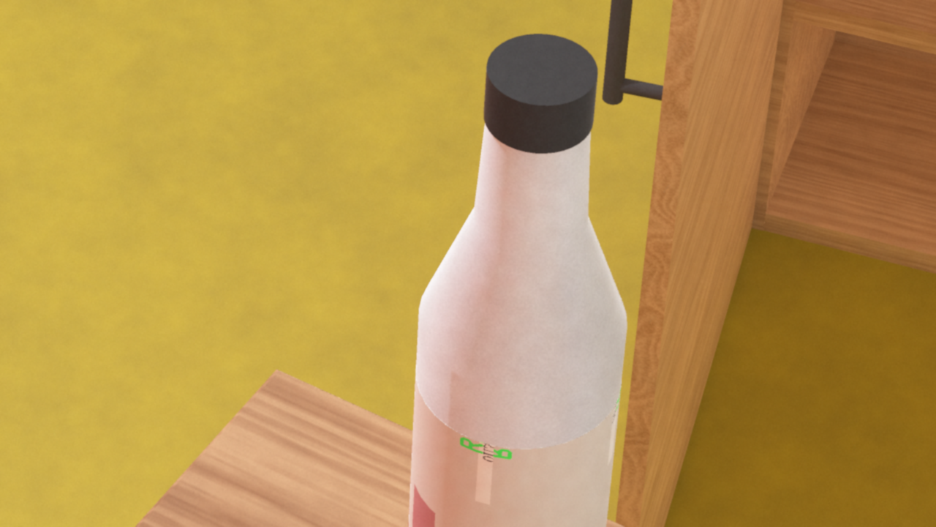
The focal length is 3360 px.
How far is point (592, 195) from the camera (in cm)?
232.3
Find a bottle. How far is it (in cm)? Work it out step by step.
Pixel: (522, 317)
Edge pixels: (433, 277), (616, 287)
Span in pixels = sqrt((616 - 433)^2 + (287 - 277)^2) = 183 px
Real span: about 5.2 cm
Depth = focal length * real span / span in pixels = 3360 * 5.2 / 183 = 95.5 cm
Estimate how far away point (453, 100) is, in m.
2.390
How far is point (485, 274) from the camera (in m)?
0.935
